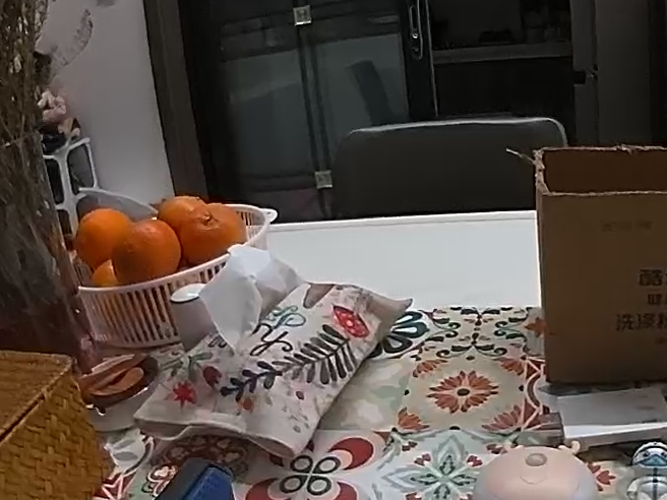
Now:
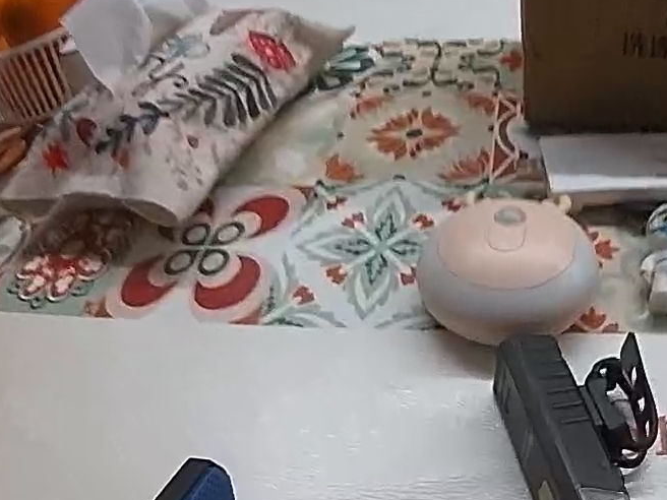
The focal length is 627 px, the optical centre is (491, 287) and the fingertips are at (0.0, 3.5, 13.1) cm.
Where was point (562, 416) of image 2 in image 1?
out of view
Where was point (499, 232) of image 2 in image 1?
[529, 470]
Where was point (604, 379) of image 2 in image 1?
out of view
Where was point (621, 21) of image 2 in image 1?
[614, 306]
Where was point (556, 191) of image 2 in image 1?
[569, 438]
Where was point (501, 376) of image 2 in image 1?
out of view
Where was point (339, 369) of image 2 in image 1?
out of view
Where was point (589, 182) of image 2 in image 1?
[593, 430]
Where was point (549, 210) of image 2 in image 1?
[564, 453]
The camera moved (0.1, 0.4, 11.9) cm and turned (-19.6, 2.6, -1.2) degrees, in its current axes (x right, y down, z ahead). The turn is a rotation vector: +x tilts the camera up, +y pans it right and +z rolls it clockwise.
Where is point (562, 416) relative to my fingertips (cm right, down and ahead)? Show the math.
Match in image 1: out of view, so can't triangulate
Depth ≈ 18.2 cm
Right of the camera = (x - centre x) × depth / focal length = (562 - 491) × 18.2 / 627 = 2.1 cm
Down from the camera = (y - centre y) × depth / focal length = (416 - 287) × 18.2 / 627 = 3.7 cm
Offset = (right, down, depth) - fingertips = (2.1, 3.7, 18.2) - (0.0, 3.5, 13.1) = (2.1, 0.2, 5.1) cm
Between the fingers? no
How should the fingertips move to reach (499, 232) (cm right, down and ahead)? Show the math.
Match in image 1: (529, 470)
Lens distortion: too large to triangulate
Depth ≈ 23.4 cm
Right of the camera = (x - centre x) × depth / focal length = (499 - 491) × 23.4 / 627 = 0.3 cm
Down from the camera = (y - centre y) × depth / focal length = (232 - 287) × 23.4 / 627 = -2.1 cm
Offset = (right, down, depth) - fingertips = (0.3, -2.1, 23.4) - (0.0, 3.5, 13.1) = (0.3, -5.6, 10.3) cm
Between the fingers? no
